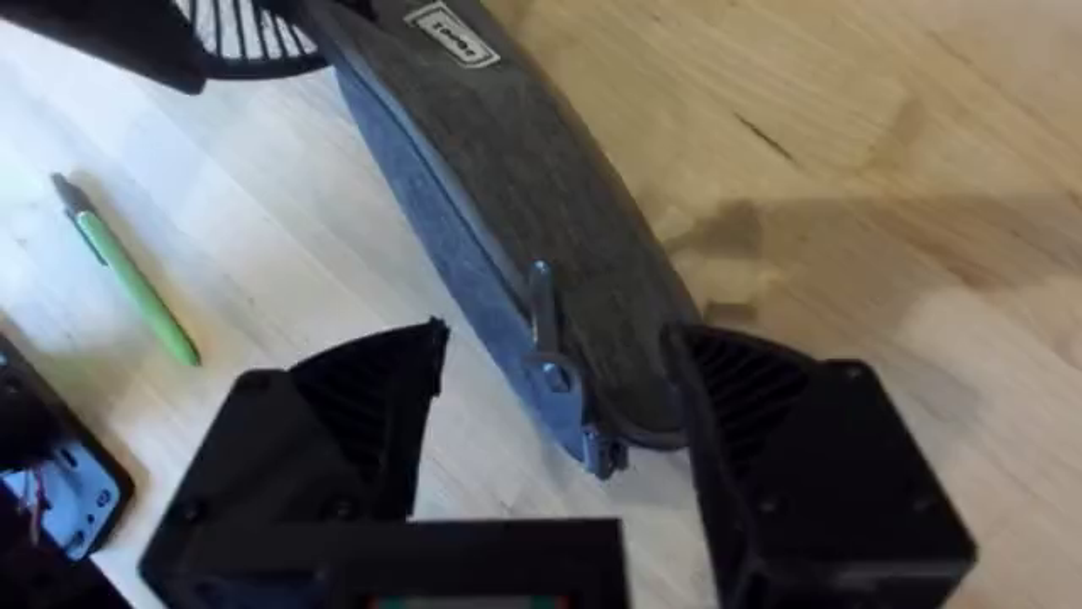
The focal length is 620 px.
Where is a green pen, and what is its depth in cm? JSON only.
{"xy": [107, 247], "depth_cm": 36.7}
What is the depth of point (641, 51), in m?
0.28
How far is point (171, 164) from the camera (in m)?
0.36
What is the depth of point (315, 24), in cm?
21.3
